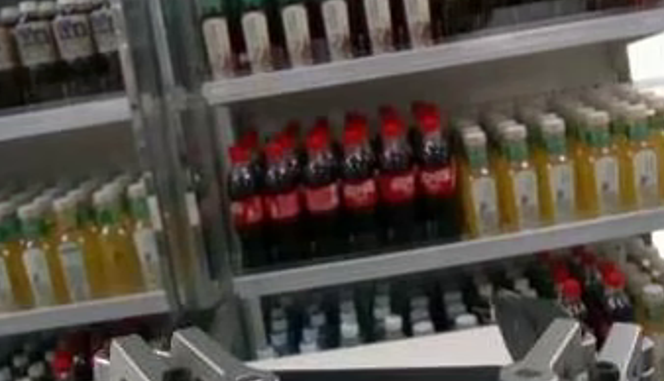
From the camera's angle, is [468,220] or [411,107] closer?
[468,220]

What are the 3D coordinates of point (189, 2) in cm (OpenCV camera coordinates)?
(-25.2, -33.3, 115.3)

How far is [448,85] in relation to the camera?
146.4cm

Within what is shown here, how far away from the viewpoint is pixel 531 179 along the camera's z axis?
116.5 cm

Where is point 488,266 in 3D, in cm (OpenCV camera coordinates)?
(33.7, 16.2, 139.7)

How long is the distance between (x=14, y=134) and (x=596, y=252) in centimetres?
114.3

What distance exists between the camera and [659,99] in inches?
46.71

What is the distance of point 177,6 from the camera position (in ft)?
3.720

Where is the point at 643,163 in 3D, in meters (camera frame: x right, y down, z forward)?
(0.560, -0.048, 1.147)

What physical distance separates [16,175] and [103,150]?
21.3 centimetres

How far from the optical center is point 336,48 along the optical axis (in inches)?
42.74

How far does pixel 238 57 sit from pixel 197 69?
0.271ft

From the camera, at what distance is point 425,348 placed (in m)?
0.642

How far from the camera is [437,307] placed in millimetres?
1332

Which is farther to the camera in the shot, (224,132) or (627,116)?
(224,132)

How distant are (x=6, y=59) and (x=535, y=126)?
98.8 cm

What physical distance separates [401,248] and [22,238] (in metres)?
0.727

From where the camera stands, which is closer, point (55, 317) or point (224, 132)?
point (55, 317)

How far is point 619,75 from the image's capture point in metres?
1.466

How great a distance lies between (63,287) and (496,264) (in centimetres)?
86.9

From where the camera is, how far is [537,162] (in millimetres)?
1175
